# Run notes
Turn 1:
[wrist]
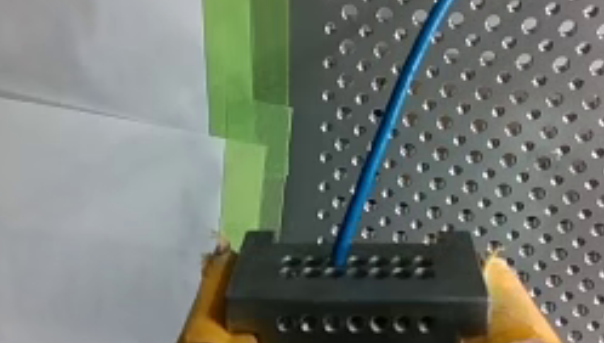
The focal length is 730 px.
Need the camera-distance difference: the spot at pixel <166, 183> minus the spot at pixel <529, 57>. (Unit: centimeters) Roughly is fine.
approx. 8 cm
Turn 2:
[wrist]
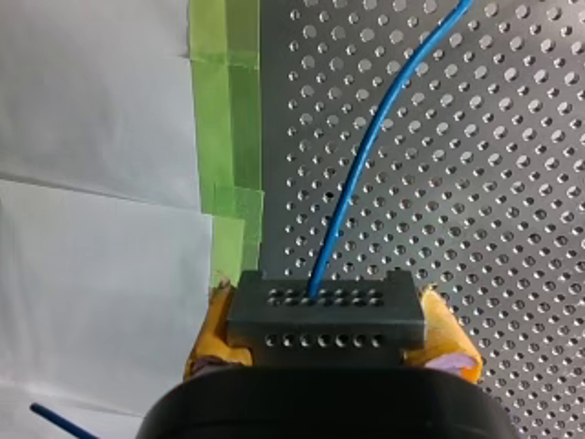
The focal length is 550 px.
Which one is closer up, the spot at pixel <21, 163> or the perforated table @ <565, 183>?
the perforated table @ <565, 183>
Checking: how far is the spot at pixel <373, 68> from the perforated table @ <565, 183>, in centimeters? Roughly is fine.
approx. 16 cm
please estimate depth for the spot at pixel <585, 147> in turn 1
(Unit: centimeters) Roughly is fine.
approx. 42 cm
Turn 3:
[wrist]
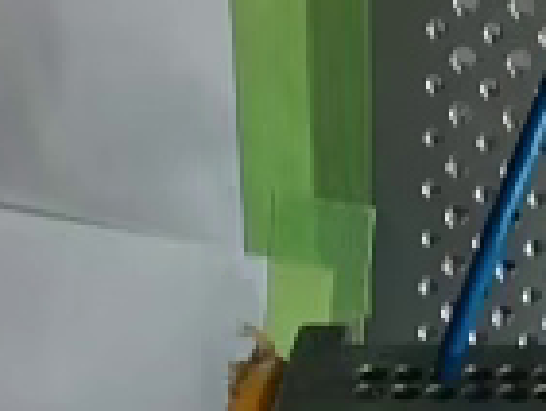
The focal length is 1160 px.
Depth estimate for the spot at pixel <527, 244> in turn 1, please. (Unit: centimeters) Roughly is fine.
approx. 45 cm
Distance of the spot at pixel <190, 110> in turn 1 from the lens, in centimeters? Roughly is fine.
approx. 45 cm
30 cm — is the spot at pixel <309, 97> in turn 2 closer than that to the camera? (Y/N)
N
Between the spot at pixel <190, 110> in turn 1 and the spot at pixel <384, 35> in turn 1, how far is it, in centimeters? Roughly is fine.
approx. 13 cm
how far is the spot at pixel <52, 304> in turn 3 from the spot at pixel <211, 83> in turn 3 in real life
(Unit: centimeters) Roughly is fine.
approx. 12 cm
